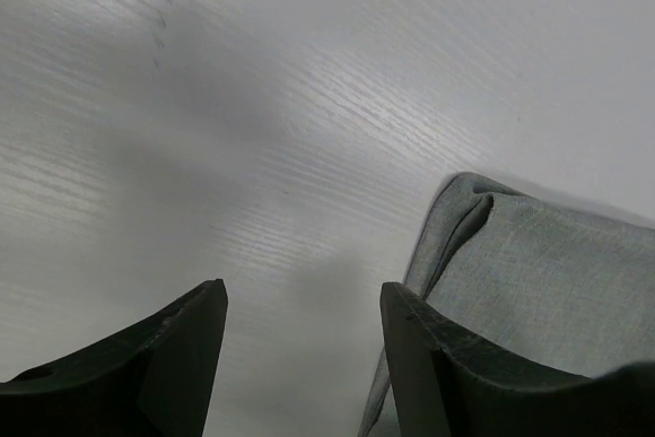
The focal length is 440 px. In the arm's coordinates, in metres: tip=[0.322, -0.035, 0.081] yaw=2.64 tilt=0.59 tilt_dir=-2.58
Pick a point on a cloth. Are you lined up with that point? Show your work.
Cloth: at (568, 288)
Where the gripper would land: (261, 222)
Gap right in the picture: about 0.209 m
Gap up in the picture: about -0.074 m
Picture right, in the arm's axes = (cos(yaw), sin(yaw)) = (cos(2.64), sin(2.64)) = (-0.877, 0.481)
Picture up, in the arm's axes = (-sin(yaw), cos(yaw)) = (-0.481, -0.877)
Move = gap right * picture right + gap up * picture up = 0.209 * (-0.877, 0.481) + (-0.074) * (-0.481, -0.877) = (-0.148, 0.165) m
New position = tip + move = (0.322, -0.035) + (-0.148, 0.165) = (0.174, 0.130) m
Length of the move = sqrt((-0.148)^2 + 0.165^2) = 0.222 m
Lined up (within 0.02 m)? 0.222 >= 0.02, so no
